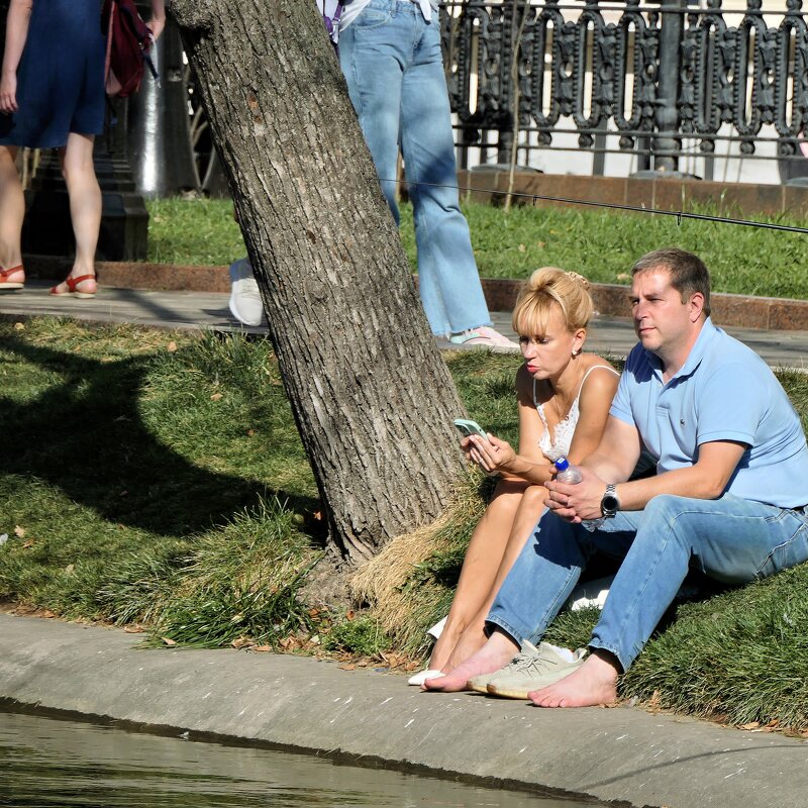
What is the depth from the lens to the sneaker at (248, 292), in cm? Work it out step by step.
Opposite edges: (246, 258), (246, 325)
True size across the line of sight ~ 21.3 cm
Size in the image = 325 - 258 = 67 px
Focal length ~ 11080 px
Distance from the camera = focal length * true size / size in the image = 11080 * 21.3 / 67 = 3522.4 cm
